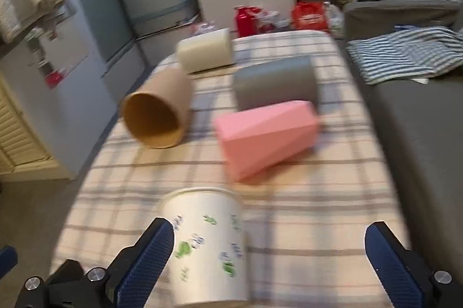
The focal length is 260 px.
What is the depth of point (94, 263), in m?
0.21
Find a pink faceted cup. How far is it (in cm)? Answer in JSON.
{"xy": [269, 138], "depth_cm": 23.7}
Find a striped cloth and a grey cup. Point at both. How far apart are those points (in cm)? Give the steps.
Striped cloth: at (420, 55), depth ~ 71.5 cm
Grey cup: at (275, 82), depth ~ 28.4 cm
Offset in the image plane ~ 56.2 cm
Depth offset = 71.5 - 28.4 = 43.1 cm
Total distance = sqrt(offset in the image plane**2 + depth offset**2) = sqrt(56.2**2 + 43.1**2) = 70.8 cm
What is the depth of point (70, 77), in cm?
104.9
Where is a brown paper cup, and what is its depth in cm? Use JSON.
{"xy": [158, 111], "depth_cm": 36.3}
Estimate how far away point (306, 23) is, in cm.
162.4
